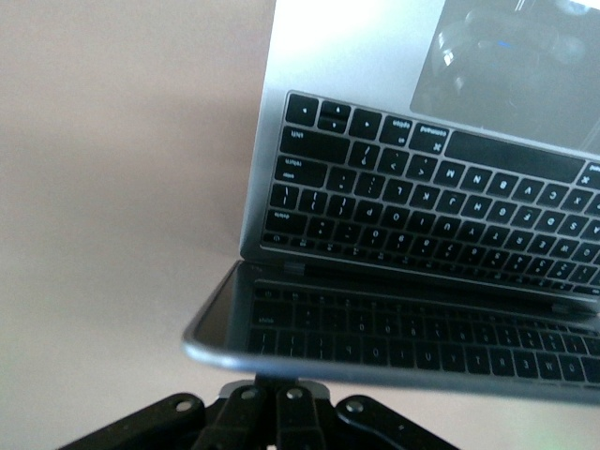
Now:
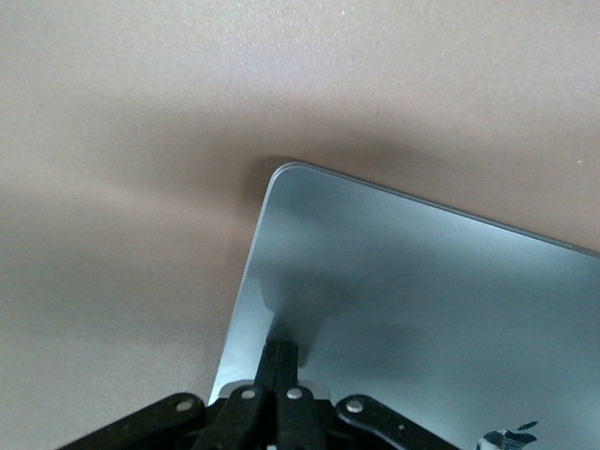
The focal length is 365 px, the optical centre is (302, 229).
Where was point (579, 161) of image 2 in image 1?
out of view
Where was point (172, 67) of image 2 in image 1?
out of view
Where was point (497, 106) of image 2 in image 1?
out of view
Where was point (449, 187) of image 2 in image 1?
out of view
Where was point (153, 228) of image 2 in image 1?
out of view
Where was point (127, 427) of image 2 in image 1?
on the gripper
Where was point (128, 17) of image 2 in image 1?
out of view
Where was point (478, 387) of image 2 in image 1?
[477, 111]
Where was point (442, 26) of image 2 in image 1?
out of view
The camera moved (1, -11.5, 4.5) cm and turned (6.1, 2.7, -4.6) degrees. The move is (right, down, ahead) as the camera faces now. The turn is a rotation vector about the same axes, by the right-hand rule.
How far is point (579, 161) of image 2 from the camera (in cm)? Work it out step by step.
Match in image 1: out of view, so can't triangulate
Depth: about 13.9 cm
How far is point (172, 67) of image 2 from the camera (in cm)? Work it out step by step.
Match in image 1: out of view, so can't triangulate
Depth: about 12.0 cm
